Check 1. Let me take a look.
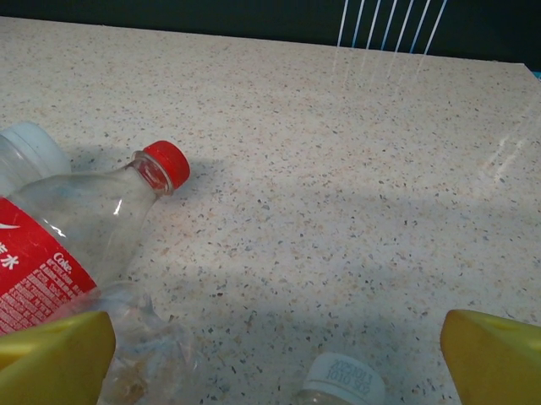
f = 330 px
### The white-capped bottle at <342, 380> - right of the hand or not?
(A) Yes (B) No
A

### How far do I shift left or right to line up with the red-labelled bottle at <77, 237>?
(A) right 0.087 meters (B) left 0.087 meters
B

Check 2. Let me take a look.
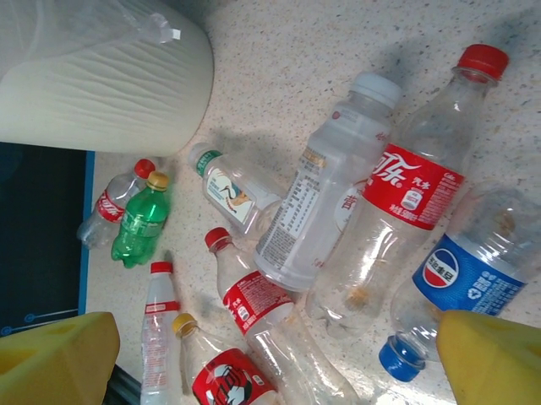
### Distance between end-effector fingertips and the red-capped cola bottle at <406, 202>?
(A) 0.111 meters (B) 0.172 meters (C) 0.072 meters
B

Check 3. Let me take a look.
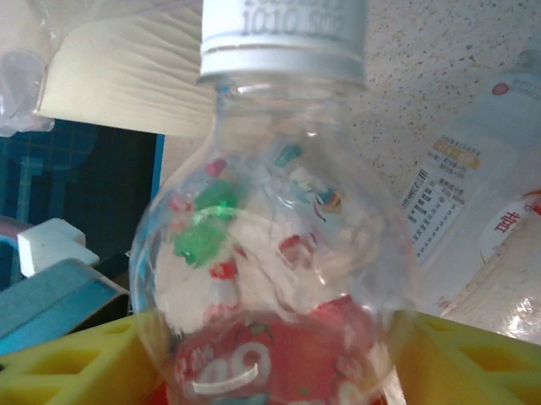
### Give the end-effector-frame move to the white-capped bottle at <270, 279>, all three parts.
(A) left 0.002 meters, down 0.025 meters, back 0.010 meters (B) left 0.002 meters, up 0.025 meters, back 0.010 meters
B

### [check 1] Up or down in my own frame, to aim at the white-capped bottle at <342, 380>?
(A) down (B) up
A

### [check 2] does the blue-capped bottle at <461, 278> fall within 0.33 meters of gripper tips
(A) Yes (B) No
A

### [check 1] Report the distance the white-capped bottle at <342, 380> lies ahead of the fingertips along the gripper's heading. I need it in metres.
0.017 meters

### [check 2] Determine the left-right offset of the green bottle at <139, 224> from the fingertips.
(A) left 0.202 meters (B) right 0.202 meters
A

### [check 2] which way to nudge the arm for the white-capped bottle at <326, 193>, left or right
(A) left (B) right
B

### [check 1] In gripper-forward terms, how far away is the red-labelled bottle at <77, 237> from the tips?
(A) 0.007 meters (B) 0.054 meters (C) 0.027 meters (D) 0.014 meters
B

